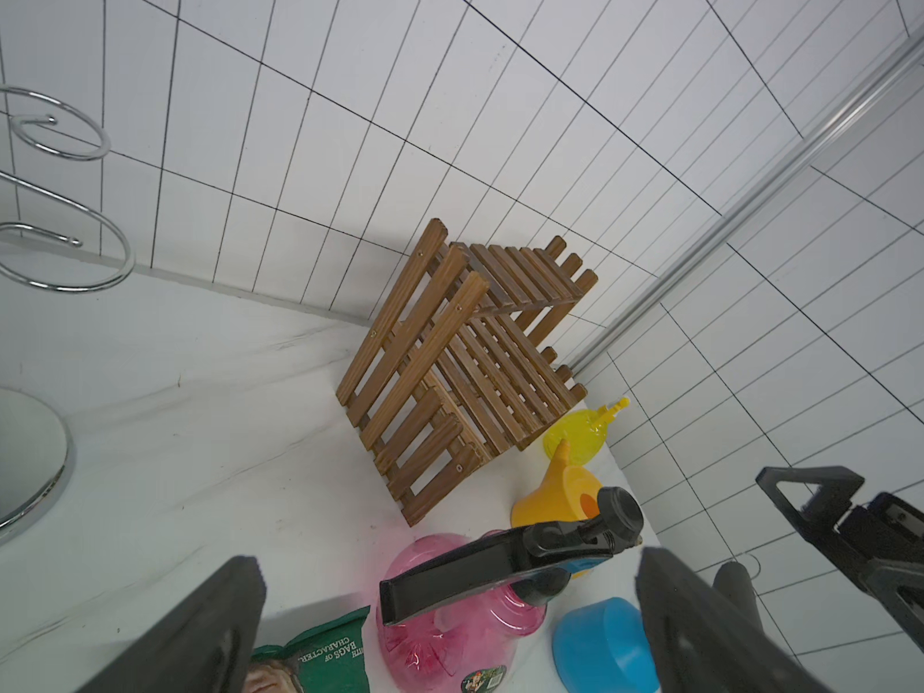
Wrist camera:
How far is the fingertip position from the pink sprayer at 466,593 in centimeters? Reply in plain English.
The distance separating the pink sprayer at 466,593 from the fingertips is 21.3cm.
